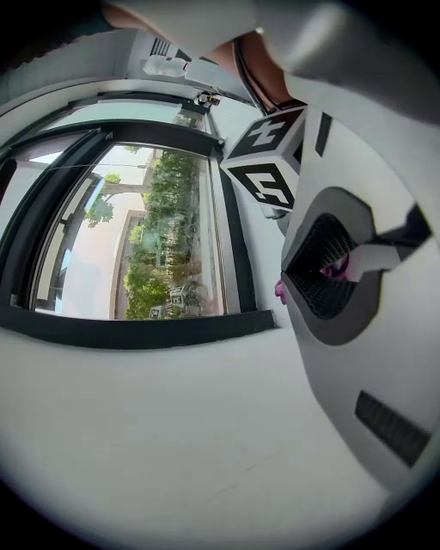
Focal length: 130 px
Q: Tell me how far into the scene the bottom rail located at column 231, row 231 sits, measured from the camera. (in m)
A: 0.373 m
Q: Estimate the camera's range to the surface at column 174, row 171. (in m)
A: 0.503 m
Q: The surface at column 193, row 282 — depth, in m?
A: 0.383 m
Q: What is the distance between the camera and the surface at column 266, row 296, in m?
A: 0.292 m
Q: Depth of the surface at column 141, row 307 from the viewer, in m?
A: 0.300 m
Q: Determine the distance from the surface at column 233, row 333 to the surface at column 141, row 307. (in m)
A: 0.240 m
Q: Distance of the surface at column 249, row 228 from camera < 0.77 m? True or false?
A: true
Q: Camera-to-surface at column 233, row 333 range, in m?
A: 0.220 m
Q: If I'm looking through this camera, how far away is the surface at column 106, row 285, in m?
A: 0.274 m
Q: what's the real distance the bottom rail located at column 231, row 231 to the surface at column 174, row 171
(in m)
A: 0.455 m
